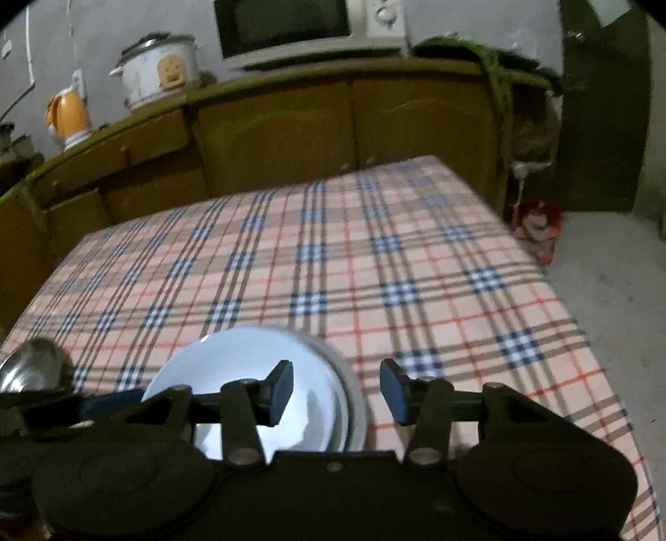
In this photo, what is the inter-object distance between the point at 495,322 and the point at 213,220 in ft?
1.584

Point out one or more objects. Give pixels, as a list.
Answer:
- metal bowl [29,371]
- grey dish [354,387]

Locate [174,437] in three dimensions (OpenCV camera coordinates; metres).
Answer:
(-0.035, 0.032, 0.056)

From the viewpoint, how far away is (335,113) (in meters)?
0.618

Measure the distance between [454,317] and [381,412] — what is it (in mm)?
124

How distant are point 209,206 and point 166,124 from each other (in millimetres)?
280

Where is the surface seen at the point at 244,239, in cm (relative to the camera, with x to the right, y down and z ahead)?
(-13.8, -8.2, 46.0)

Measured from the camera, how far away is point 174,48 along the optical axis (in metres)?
0.617

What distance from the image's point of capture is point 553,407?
19.6 centimetres

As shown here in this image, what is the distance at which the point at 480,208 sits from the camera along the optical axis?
1.449ft

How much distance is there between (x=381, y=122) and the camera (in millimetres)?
629

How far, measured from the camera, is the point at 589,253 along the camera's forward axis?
1.020m

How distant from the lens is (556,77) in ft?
1.558

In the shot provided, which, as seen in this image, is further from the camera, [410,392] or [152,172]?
[152,172]

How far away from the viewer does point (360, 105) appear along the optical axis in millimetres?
604

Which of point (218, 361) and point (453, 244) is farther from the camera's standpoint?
point (453, 244)

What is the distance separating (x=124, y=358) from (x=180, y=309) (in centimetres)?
9.6

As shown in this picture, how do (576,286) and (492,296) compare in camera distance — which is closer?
(492,296)
